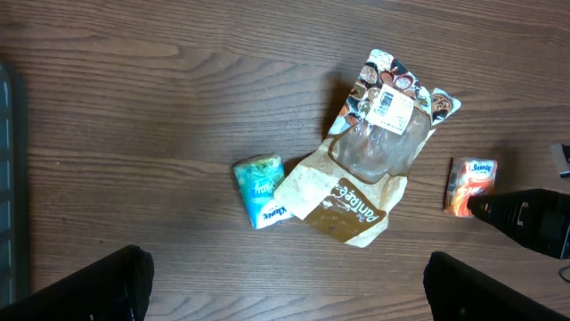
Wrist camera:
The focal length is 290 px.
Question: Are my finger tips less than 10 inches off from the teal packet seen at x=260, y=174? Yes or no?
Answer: yes

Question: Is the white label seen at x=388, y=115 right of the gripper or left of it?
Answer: From what I can see, right.

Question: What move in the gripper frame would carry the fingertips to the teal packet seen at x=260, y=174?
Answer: It's 2.8 centimetres to the left, 7.6 centimetres down and 20.1 centimetres forward in the gripper's frame.

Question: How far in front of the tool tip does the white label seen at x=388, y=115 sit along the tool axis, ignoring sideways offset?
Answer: Around 21.6 centimetres to go.

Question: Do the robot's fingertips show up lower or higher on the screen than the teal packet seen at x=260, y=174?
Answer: The robot's fingertips are lower in the photo.

